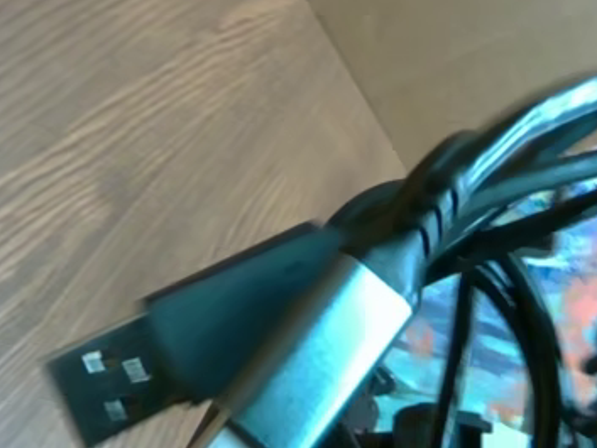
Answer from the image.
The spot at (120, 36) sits 50.5 centimeters from the camera.
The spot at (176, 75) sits 55.2 centimeters from the camera.
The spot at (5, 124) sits 39.0 centimeters from the camera.
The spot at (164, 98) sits 52.9 centimeters from the camera.
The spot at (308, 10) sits 82.9 centimeters from the camera.
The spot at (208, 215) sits 53.2 centimeters from the camera.
